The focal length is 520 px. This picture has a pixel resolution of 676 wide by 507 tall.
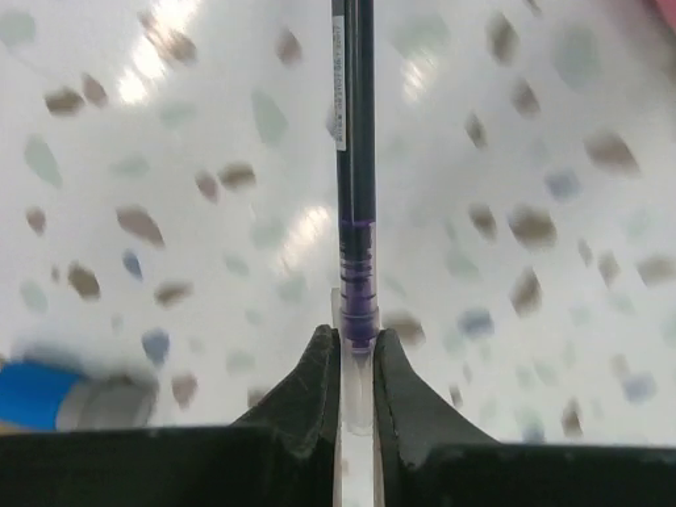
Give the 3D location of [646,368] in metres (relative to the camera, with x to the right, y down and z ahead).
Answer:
(0.147, 0.055, 0.236)

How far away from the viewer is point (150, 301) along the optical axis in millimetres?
229

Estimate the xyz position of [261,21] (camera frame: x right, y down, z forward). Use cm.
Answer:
(-2.6, -8.0, 18.2)

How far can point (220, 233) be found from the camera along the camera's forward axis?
215mm

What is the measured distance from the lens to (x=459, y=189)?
0.204 metres

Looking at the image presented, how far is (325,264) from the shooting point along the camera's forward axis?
21.9cm

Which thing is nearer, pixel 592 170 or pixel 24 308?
pixel 592 170

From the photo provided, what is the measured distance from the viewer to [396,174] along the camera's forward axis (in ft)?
0.664

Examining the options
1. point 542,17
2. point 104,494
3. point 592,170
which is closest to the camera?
point 104,494

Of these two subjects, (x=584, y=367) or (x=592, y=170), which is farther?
(x=584, y=367)

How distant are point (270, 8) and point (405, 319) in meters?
0.134

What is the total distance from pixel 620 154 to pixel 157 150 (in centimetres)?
17.8

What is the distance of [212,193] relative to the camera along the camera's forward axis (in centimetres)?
20.8

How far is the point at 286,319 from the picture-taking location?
0.759 ft

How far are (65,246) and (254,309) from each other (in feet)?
0.269

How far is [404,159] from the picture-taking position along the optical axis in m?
0.200

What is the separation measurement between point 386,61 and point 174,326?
0.473 ft

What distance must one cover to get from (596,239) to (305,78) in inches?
5.27

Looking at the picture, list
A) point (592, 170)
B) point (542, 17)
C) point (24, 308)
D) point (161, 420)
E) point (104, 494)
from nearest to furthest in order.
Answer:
point (104, 494)
point (542, 17)
point (592, 170)
point (24, 308)
point (161, 420)

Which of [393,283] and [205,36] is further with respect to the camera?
[393,283]

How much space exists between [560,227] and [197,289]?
6.12 inches

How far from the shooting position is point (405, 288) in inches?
8.77

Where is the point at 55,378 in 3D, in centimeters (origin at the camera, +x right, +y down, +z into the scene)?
(-12.6, 5.6, 23.3)
